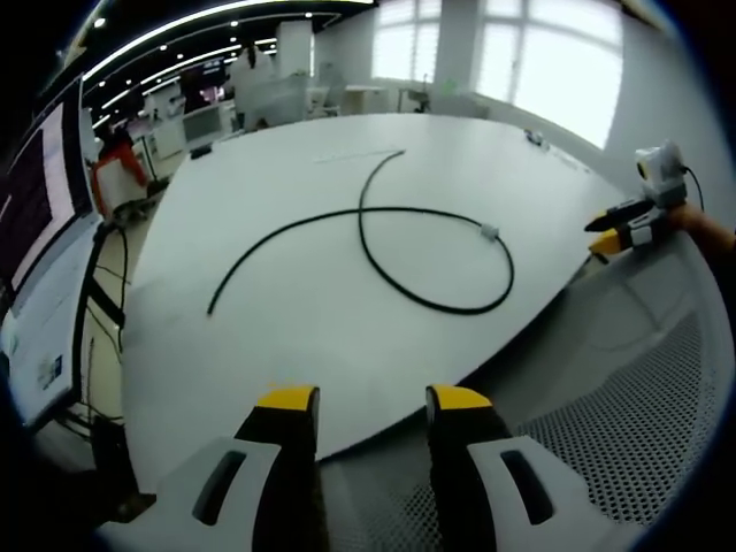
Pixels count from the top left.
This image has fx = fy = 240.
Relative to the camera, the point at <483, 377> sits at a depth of 0.22m.
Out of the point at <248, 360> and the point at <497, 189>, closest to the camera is the point at <248, 360>.
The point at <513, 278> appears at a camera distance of 0.31m.
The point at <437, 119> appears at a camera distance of 1.11m.
